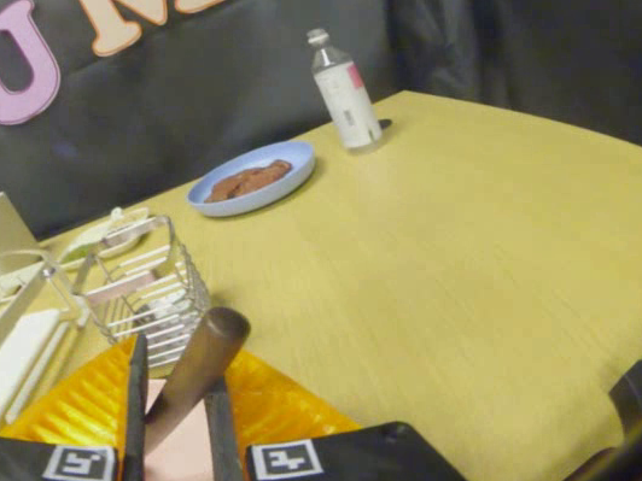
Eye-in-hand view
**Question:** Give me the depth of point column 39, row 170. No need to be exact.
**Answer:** Approximately 753 mm.

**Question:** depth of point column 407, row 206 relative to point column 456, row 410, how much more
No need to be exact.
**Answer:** Approximately 209 mm.

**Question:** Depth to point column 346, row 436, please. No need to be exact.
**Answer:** Approximately 81 mm.

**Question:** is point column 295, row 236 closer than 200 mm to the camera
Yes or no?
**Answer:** No.

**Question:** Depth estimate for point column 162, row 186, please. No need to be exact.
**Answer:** Approximately 840 mm.

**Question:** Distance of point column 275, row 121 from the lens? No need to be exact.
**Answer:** Approximately 797 mm.

